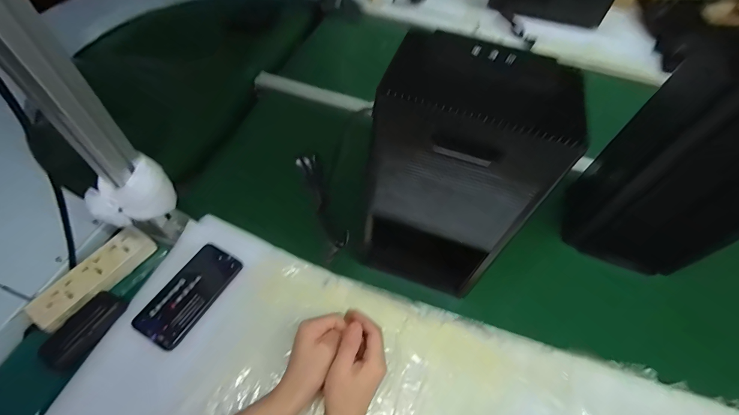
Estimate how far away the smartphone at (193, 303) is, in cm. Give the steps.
Edge pixels: (225, 252), (149, 339)
Physical size across the line of sight ≈ 17.5 cm
Size in pixels = √((225 - 149)² + (339 - 252)²) = 116 px
Focal length ≈ 340 px
Distance = focal length · physical size / size in pixels = 340 · 17.5 / 116 = 51.3 cm
